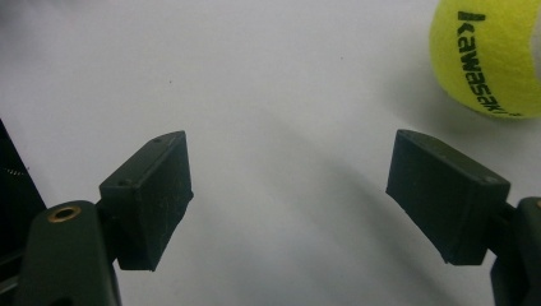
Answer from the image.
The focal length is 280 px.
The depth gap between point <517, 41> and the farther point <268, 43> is 91 mm.
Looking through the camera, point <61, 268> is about 52 mm away.
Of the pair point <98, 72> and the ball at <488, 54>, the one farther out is point <98, 72>.
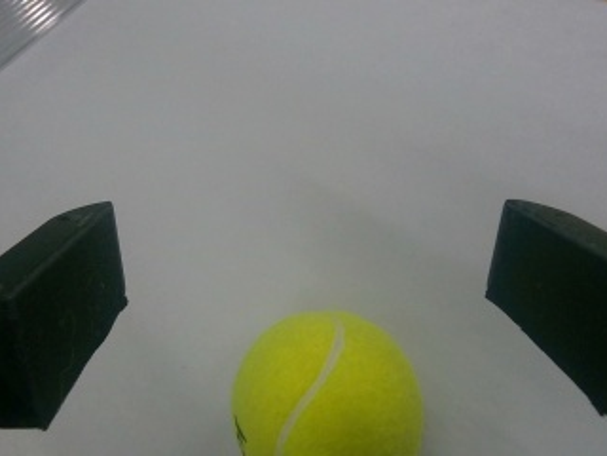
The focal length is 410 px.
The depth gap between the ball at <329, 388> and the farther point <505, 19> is 133 mm.
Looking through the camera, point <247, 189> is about 232 mm away.
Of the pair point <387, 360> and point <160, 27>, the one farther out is point <160, 27>.
